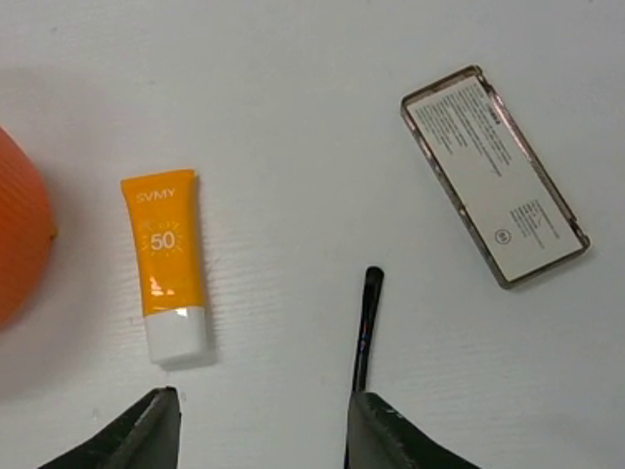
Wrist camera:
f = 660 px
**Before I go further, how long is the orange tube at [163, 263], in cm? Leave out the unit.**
12

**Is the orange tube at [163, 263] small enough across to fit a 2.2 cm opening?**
No

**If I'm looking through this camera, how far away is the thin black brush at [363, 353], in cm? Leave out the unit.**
36

